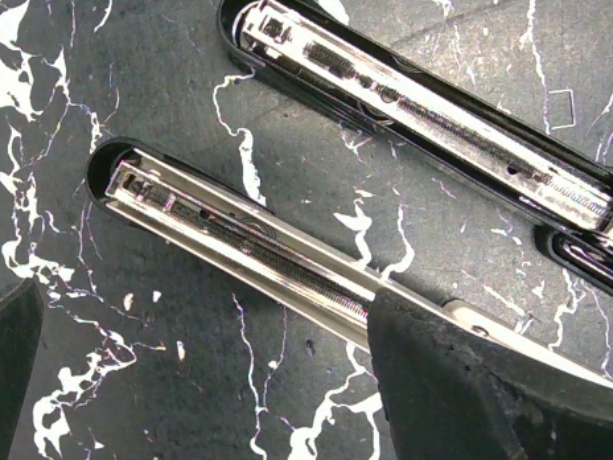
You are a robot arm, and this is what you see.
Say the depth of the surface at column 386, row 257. 22.1 centimeters
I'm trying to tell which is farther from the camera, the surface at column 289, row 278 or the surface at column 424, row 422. the surface at column 289, row 278
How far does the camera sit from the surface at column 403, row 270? 22.2 centimeters
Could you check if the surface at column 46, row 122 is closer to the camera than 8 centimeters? no
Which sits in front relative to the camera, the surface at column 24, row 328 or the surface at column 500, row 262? the surface at column 24, row 328
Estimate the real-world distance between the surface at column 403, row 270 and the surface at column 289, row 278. 4.5 centimeters
